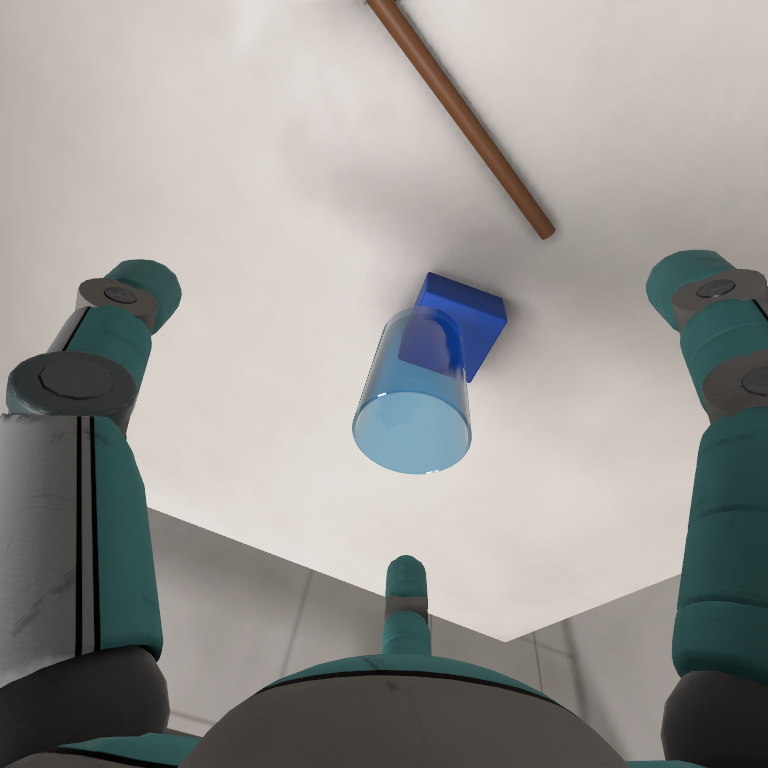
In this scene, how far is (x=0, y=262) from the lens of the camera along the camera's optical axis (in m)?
0.333

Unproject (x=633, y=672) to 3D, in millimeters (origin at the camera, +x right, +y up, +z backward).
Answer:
(908, -1050, -1426)

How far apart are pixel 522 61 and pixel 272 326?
0.802 ft

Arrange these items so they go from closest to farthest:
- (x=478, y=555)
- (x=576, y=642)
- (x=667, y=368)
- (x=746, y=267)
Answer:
1. (x=746, y=267)
2. (x=667, y=368)
3. (x=478, y=555)
4. (x=576, y=642)

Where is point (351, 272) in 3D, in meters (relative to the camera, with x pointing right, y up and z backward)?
(-0.024, 0.084, -0.295)

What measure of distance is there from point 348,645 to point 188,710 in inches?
18.73

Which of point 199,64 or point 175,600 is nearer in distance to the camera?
point 199,64

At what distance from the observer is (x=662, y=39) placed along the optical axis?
0.196 meters

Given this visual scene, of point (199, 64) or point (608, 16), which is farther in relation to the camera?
point (199, 64)

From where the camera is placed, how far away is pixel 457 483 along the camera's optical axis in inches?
17.01

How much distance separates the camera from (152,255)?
1.015 ft

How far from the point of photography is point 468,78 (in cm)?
21.6

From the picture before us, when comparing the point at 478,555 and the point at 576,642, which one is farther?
the point at 576,642

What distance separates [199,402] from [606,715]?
188.1 cm

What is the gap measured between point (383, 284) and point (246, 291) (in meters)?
0.113

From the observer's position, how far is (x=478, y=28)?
20.3cm

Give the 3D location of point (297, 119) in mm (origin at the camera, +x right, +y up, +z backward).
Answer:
(-53, 161, -239)

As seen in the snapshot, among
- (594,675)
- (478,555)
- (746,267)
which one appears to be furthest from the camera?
(594,675)

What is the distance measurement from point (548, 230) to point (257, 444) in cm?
35.1

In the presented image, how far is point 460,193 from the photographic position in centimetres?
25.2

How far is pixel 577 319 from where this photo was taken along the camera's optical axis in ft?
0.965

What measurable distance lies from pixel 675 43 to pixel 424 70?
12.5 cm

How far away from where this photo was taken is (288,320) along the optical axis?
0.330 m
